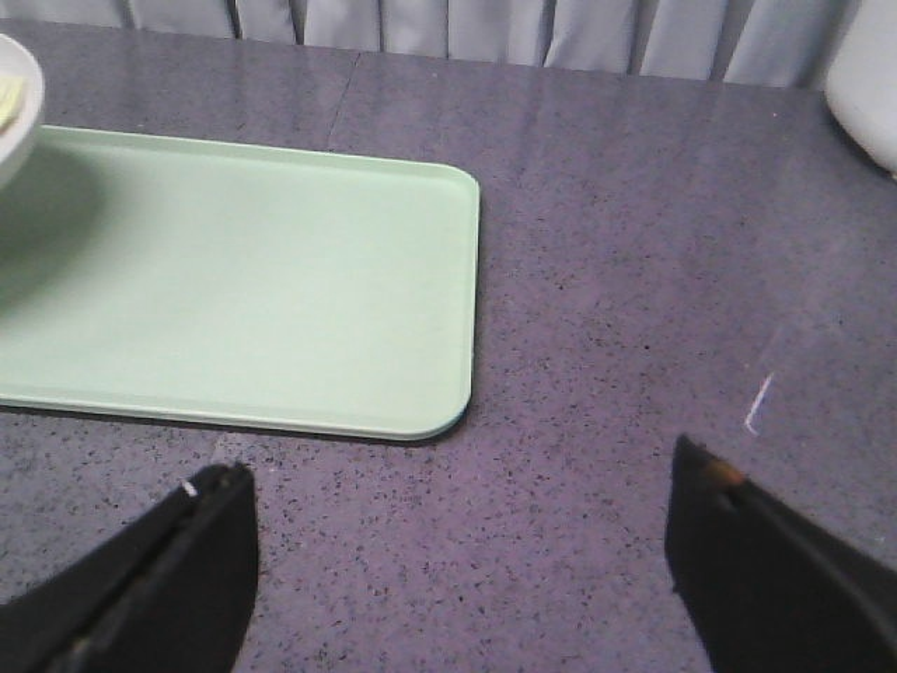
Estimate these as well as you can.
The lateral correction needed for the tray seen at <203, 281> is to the left.
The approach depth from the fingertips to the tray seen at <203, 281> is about 31.4 centimeters.
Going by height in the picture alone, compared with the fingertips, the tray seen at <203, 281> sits higher.
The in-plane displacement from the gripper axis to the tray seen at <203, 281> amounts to 15.5 centimeters left and 5.8 centimeters down.
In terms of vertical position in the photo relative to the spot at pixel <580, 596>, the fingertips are further up.
